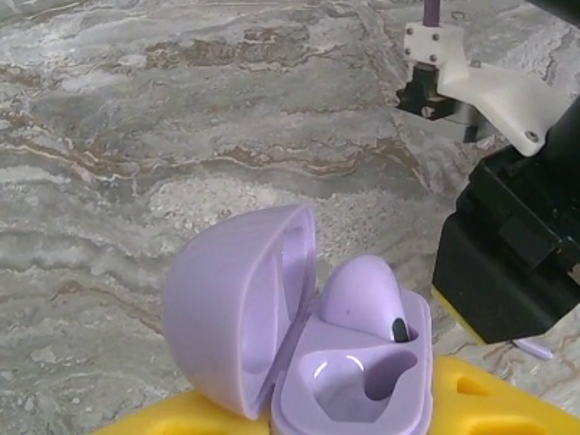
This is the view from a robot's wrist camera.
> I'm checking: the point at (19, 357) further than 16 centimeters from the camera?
Yes
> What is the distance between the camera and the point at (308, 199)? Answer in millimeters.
333 millimeters
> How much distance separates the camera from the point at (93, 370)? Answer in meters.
0.265 meters
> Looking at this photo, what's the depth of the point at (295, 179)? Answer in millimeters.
342 millimeters
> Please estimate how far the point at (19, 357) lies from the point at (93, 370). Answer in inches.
1.3 inches
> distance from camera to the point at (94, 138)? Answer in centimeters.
33.7 centimeters
